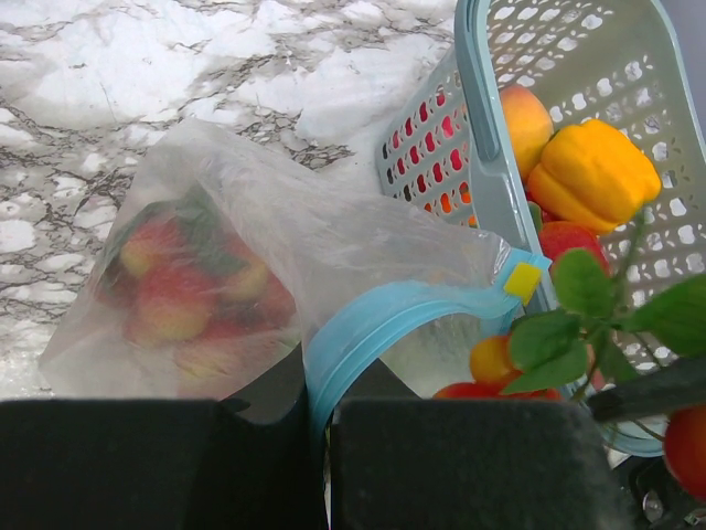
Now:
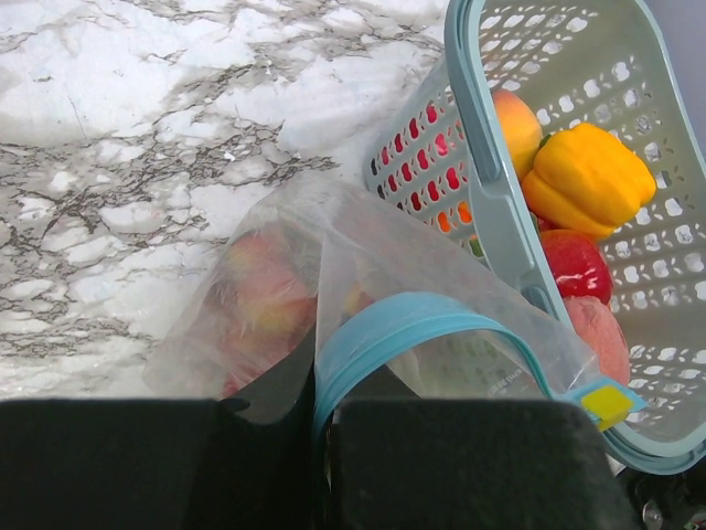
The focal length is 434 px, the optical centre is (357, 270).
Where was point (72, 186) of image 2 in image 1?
[102, 167]
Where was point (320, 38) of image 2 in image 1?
[339, 29]
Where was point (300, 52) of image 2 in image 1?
[319, 43]
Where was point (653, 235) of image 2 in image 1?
[656, 235]
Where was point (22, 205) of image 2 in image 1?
[57, 184]
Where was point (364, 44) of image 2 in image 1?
[382, 36]
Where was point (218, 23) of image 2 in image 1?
[242, 14]
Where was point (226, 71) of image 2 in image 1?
[248, 60]
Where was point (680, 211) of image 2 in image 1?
[684, 211]
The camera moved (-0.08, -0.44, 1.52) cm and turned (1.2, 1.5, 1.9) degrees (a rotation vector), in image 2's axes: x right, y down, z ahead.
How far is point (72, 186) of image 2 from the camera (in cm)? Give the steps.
Same point in image 1: (102, 167)
Lens distortion: small
Corrected for the turn = (102, 167) rotated by (-1.2, -1.5, -1.9) degrees = (85, 184)
Shift in x = 85 − 72 = 13 px
Pixels from centre = 85 − 357 = -272 px
Depth = (focal length × move right − pixels from centre × move ahead) ÷ shift = (434 × (-0.08) − (-272) × 1.52) ÷ 13 = (-34.72 − (-413.44)) ÷ 13 = 378.72 ÷ 13 = 29.1 cm
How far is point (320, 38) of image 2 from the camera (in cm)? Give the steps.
Same point in image 1: (339, 29)
Lens distortion: small
Corrected for the turn = (339, 29) rotated by (-1.2, -1.5, -1.9) degrees = (320, 41)
Shift in y = 41 − 38 = 3 px, too small to triangulate
Depth ≈ 38.8 cm
